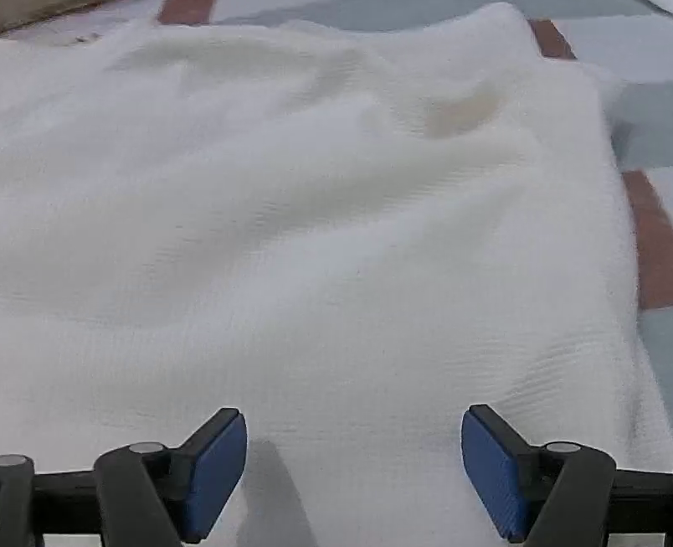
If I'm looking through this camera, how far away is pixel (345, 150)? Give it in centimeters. 22.6
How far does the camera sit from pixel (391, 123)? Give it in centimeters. 23.5
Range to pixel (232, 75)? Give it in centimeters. 26.5
